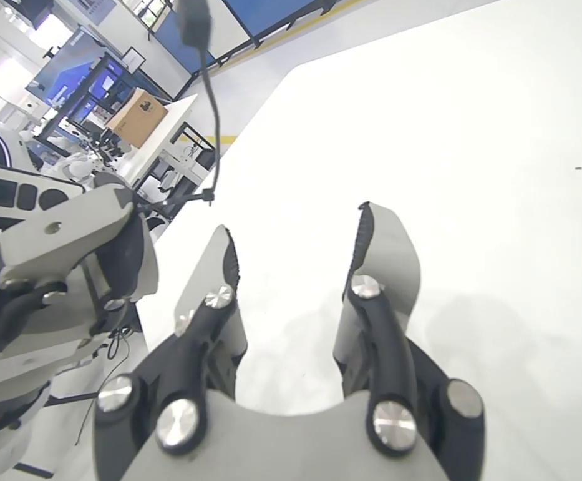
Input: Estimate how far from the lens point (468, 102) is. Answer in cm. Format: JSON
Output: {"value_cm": 25.7}
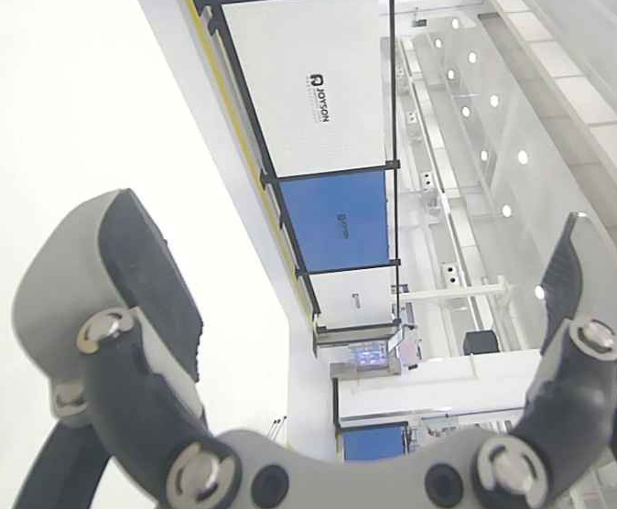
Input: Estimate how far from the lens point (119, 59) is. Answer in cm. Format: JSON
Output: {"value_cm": 38.0}
